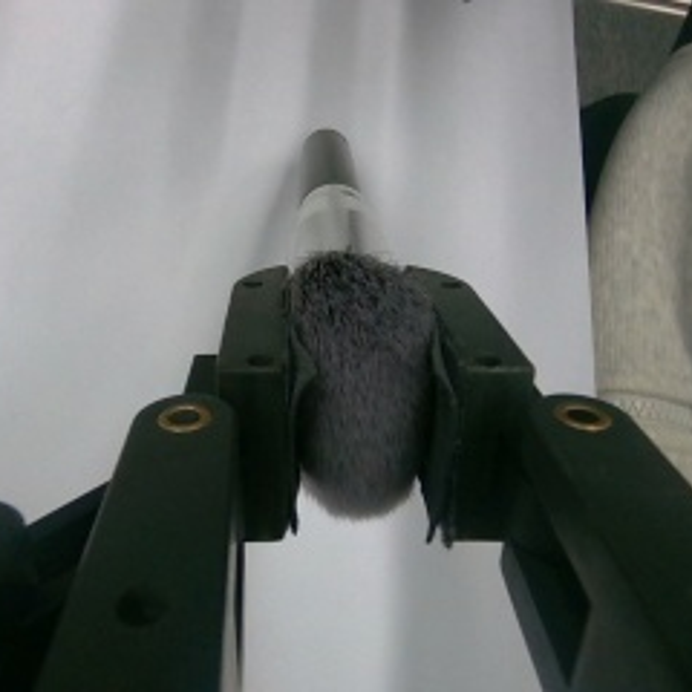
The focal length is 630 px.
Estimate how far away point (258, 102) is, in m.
0.231
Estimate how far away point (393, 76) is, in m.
0.241
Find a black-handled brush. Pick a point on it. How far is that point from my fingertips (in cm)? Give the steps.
Where the fingertips would meet: pixel (358, 357), depth ≈ 11.2 cm
Black-handled brush: pixel (358, 309), depth ≈ 9.3 cm
Forward = object depth − fingertip depth = 9.3 − 11.2 = -1.9 cm
Right of the fingertips ≈ -0.2 cm
Down from the fingertips ≈ -0.7 cm
Distance = √(forward² + right² + down²) = √((-1.9)² + (-0.2)² + (-0.7)²) = 2.0 cm
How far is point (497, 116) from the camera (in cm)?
23.9
